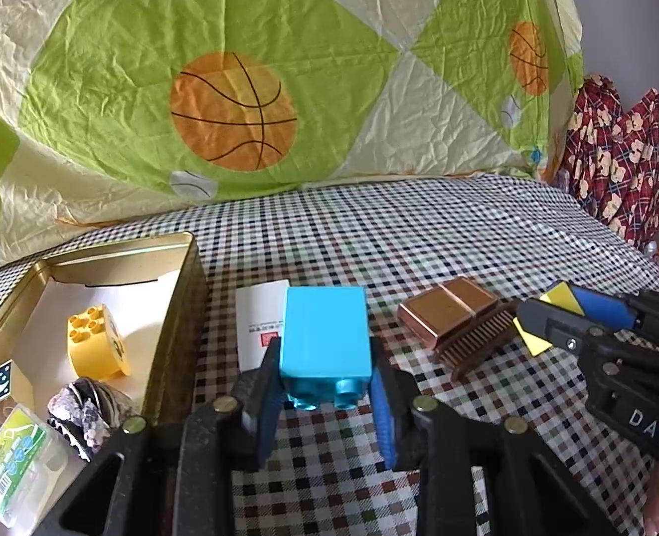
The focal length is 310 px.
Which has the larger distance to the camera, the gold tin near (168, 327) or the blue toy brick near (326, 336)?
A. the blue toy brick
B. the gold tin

B.

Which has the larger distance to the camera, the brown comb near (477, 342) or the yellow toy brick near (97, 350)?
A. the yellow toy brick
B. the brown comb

B.

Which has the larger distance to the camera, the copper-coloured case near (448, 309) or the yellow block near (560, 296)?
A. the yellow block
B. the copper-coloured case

B.

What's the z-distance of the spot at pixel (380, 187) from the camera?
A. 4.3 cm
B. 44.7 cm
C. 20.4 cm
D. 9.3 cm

B.

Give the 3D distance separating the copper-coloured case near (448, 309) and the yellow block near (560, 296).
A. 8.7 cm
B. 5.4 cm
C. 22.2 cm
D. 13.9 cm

A.

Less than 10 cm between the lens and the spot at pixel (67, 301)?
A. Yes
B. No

B.

